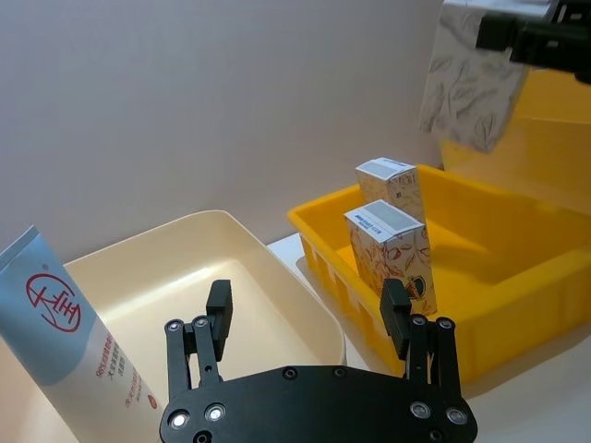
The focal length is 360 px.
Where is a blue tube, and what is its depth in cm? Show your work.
Position in the image: (55, 323)
Edge pixels: (31, 376), (105, 324)
Size in the image = sqrt((105 - 31)^2 + (376 - 324)^2) = 90 px
Real size ≈ 5.2 cm
Distance = focal length * real size / size in the image = 360 * 5.2 / 90 = 20.8 cm
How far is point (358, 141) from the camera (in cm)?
52.2
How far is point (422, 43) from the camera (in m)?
0.509
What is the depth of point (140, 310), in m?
0.437
